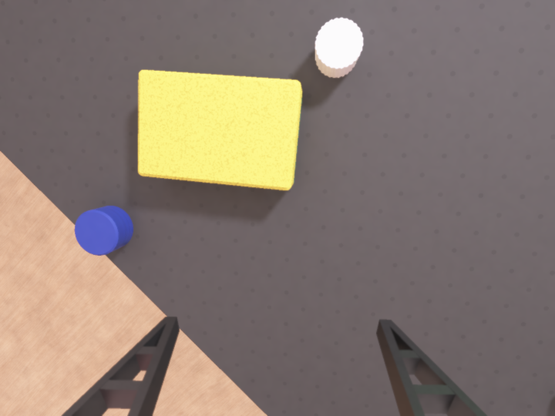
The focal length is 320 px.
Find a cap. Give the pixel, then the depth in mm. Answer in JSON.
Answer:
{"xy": [338, 47], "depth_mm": 182}

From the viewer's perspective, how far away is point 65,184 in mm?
242

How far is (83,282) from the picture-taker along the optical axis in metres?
1.039

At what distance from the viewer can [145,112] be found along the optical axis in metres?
0.195

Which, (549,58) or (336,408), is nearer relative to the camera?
(549,58)

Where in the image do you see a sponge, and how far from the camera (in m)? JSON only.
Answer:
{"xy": [218, 129], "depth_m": 0.192}

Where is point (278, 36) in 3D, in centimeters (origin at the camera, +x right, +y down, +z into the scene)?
(0.1, -11.1, 20.7)

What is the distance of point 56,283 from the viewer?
3.450ft

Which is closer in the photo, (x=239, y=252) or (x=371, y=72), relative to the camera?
(x=371, y=72)

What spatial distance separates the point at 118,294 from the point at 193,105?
1.020 meters

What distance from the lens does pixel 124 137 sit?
0.756 feet

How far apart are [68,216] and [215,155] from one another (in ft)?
0.459

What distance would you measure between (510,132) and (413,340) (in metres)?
0.155

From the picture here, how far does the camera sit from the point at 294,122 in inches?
7.34

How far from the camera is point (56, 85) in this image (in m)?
0.230

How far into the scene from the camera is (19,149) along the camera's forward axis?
241 millimetres

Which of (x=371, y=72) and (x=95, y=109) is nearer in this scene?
(x=371, y=72)

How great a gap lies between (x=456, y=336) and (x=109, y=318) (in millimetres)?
1103

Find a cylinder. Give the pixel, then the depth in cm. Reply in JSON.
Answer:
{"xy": [103, 229], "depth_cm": 22.2}

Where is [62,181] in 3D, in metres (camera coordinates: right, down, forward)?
(-0.163, -0.020, 0.242)
